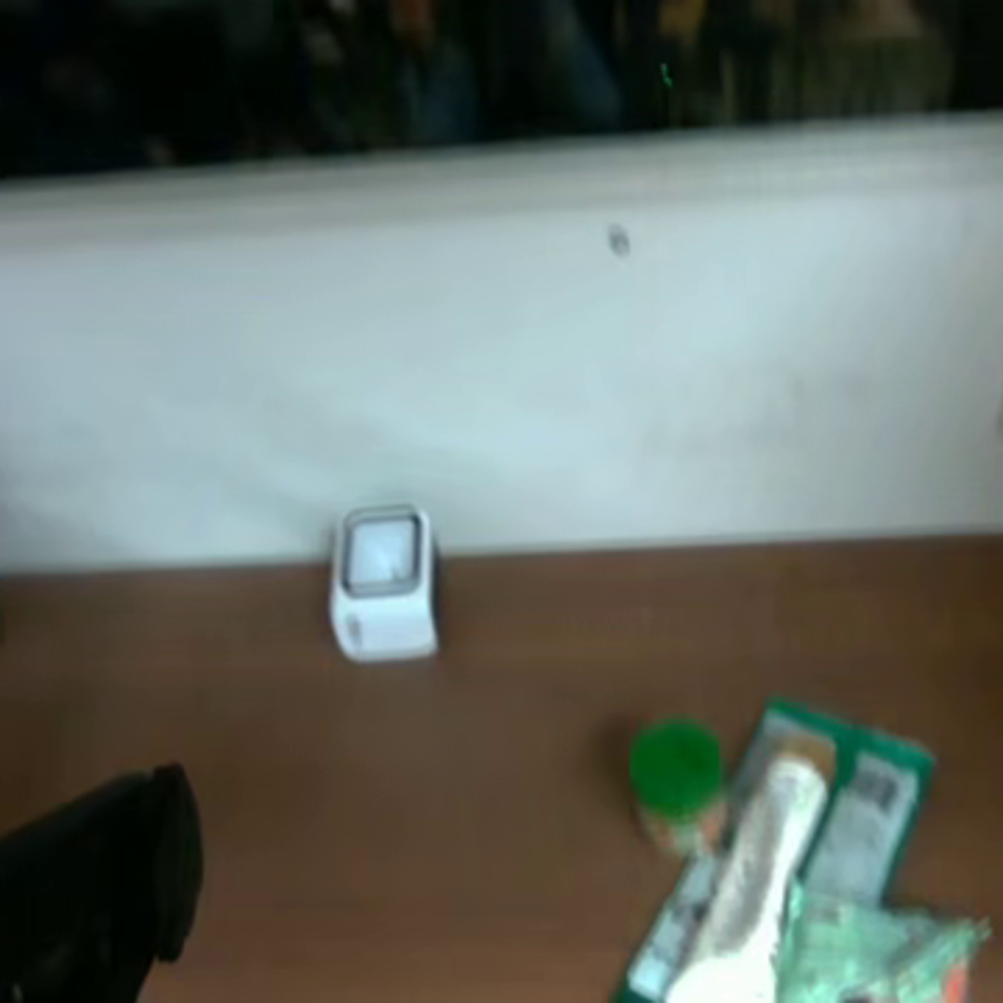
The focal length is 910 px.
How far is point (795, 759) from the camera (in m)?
0.67
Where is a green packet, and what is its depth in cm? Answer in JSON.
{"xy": [881, 764], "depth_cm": 70.9}
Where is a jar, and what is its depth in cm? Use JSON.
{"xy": [675, 756], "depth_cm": 64.2}
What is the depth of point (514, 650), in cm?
82.7
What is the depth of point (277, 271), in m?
0.74
